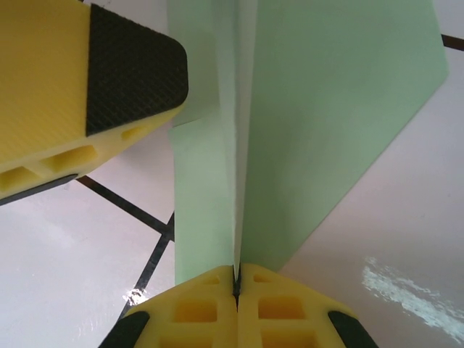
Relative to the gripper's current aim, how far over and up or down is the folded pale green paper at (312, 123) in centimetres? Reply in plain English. For the TCP to aim directly at the folded pale green paper at (312, 123), the required in-plane correction is 2.6 centimetres to the right and 4.4 centimetres up.
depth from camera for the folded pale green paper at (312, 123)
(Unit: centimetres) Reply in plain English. The camera is separated from the folded pale green paper at (312, 123) by 10.1 centimetres.
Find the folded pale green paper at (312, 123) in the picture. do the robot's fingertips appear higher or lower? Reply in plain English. In the picture, the robot's fingertips appear lower than the folded pale green paper at (312, 123).
